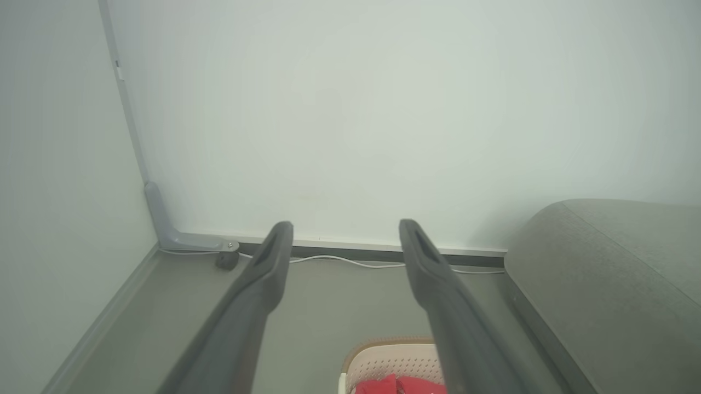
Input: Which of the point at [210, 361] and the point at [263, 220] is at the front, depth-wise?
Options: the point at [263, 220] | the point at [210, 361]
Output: the point at [210, 361]
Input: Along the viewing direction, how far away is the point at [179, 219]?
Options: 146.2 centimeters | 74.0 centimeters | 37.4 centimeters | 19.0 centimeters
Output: 74.0 centimeters
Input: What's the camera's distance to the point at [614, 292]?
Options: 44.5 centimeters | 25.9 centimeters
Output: 44.5 centimeters
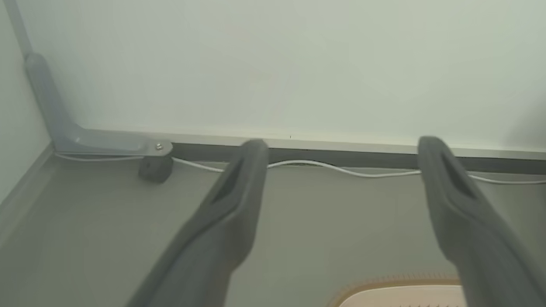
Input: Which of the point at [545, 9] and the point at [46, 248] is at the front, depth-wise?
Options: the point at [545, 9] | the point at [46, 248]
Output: the point at [545, 9]
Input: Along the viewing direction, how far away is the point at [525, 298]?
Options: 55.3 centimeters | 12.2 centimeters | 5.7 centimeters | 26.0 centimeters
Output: 5.7 centimeters
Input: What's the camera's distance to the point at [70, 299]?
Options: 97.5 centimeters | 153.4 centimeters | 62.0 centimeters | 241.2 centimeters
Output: 62.0 centimeters
